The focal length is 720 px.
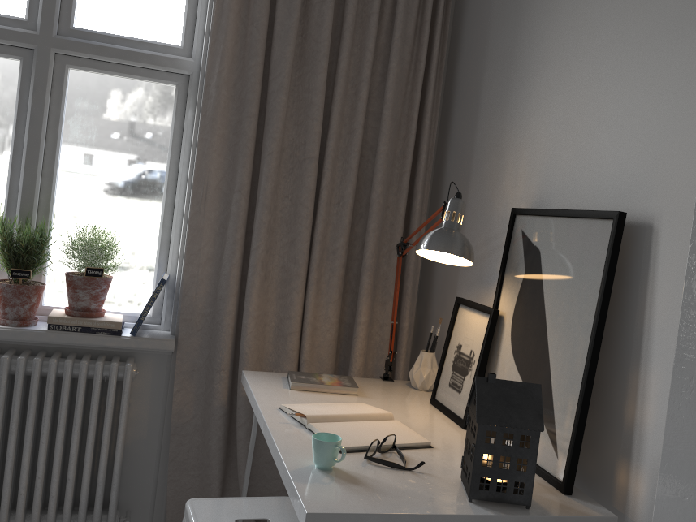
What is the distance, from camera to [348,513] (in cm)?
131

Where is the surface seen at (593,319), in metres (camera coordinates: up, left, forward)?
(-0.13, -0.53, 1.56)

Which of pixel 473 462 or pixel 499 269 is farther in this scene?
pixel 499 269

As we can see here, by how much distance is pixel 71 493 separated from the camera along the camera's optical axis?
7.88 feet

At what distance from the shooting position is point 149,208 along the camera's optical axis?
262 cm

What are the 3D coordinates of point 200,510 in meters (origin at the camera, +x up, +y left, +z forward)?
(-0.63, 0.37, 1.84)

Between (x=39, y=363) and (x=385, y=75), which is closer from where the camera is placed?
(x=39, y=363)

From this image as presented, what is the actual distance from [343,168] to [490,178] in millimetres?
555

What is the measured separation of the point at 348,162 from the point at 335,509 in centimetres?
146

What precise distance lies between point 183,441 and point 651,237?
5.68 ft

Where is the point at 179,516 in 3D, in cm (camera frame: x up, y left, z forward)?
(-89, 59, 255)

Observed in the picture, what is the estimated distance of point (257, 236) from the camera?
96.0 inches

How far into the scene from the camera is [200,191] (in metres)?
2.45

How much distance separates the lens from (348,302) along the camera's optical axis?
264 cm

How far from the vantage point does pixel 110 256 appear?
242cm

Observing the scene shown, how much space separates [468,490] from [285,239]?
4.19 ft

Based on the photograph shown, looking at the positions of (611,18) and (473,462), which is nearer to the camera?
(473,462)

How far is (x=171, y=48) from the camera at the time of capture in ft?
8.43

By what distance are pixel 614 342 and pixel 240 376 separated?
4.28ft

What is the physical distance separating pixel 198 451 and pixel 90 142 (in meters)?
1.15

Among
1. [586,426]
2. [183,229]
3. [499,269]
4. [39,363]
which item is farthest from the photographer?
[183,229]

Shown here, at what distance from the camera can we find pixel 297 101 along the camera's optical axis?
8.22ft

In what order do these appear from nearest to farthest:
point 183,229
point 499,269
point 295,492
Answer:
point 295,492, point 499,269, point 183,229
